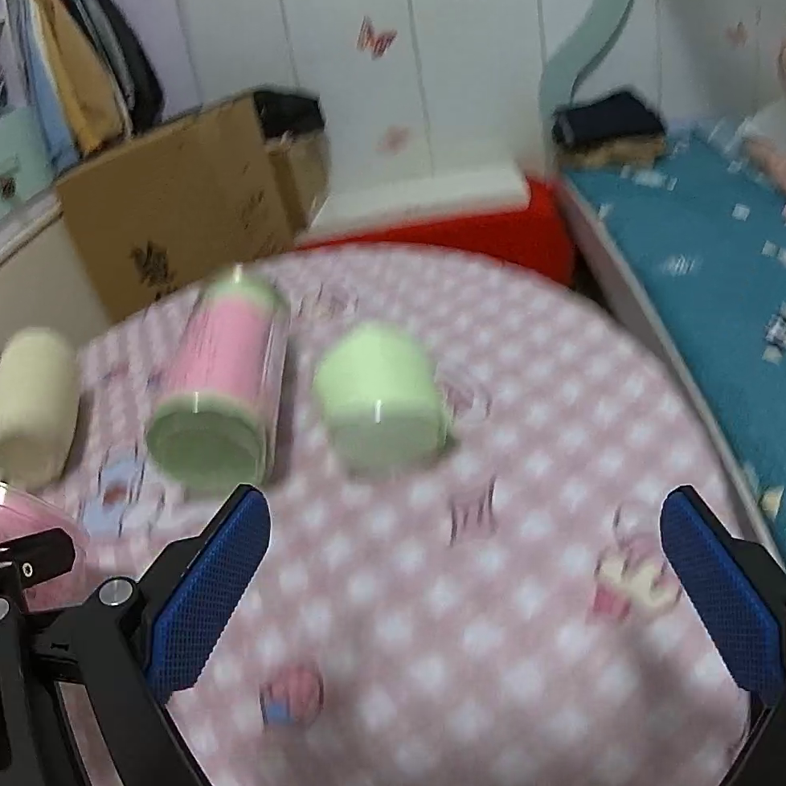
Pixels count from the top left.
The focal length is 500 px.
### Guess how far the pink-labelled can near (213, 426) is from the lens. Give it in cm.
about 20.9 cm

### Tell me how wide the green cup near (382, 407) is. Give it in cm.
about 5.4 cm

